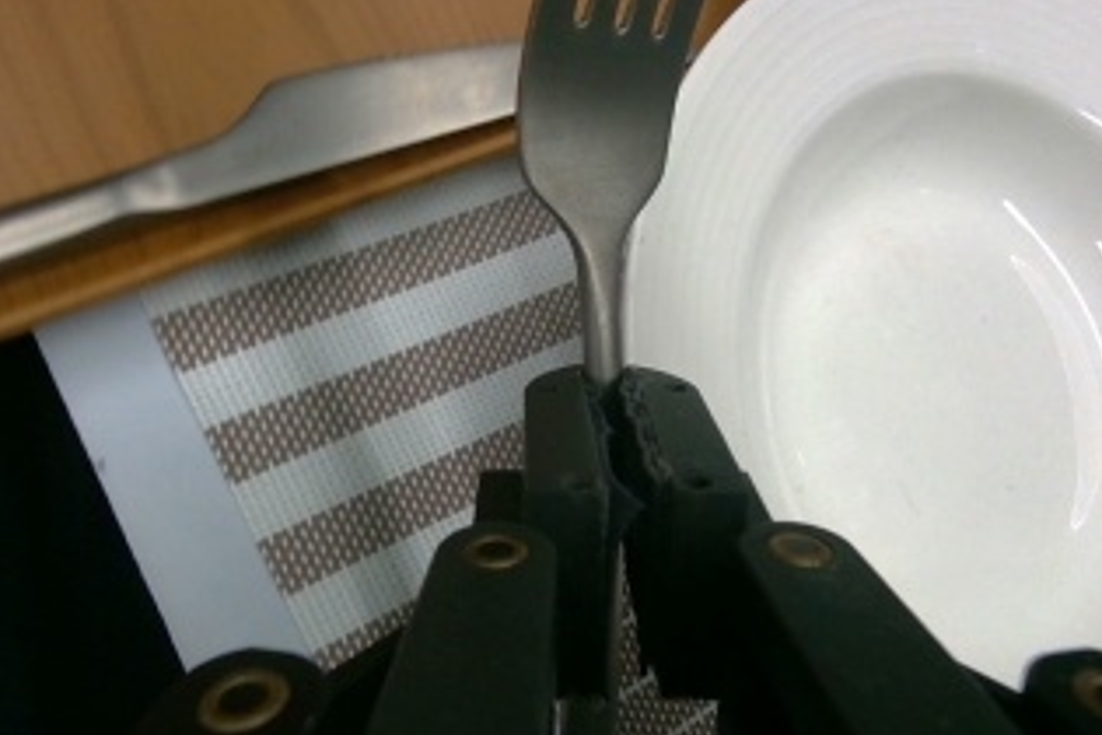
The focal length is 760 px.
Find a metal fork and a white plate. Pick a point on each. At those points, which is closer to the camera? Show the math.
Metal fork: pixel (596, 124), depth ≈ 9.8 cm
White plate: pixel (988, 316), depth ≈ 19.6 cm
Comparison: 9.8 < 19.6
Closer to the camera: metal fork
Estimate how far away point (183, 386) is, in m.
0.14
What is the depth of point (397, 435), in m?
0.15
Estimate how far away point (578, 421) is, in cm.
9.0
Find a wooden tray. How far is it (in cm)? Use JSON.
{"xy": [64, 54], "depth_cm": 13.7}
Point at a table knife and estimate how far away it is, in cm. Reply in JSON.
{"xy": [236, 159], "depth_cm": 14.1}
